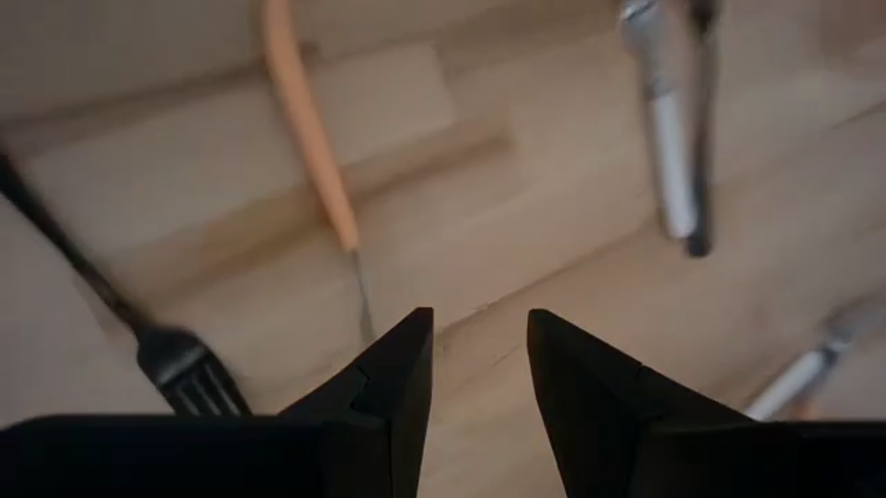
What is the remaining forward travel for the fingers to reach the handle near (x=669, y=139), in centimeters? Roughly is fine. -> 19 cm
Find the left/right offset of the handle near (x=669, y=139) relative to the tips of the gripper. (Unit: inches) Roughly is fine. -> 5 in right
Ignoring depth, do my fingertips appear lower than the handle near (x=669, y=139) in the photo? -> yes
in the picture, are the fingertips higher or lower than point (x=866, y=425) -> higher
